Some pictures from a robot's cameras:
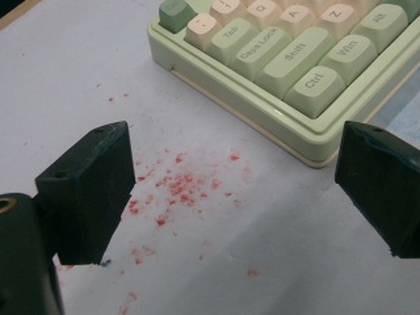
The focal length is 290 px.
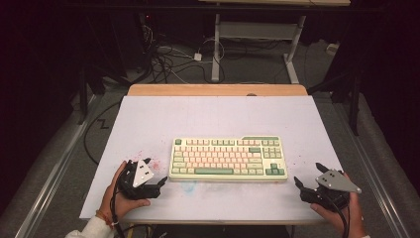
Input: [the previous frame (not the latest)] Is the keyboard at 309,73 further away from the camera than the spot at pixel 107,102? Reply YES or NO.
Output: NO
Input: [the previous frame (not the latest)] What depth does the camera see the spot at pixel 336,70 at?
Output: 0.126 m
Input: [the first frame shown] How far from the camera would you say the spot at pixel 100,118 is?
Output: 0.201 m
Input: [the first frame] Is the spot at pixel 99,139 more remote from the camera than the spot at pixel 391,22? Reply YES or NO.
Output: NO
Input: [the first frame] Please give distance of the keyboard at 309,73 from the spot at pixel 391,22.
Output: 0.045 m
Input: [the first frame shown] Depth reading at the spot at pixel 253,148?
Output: 0.150 m
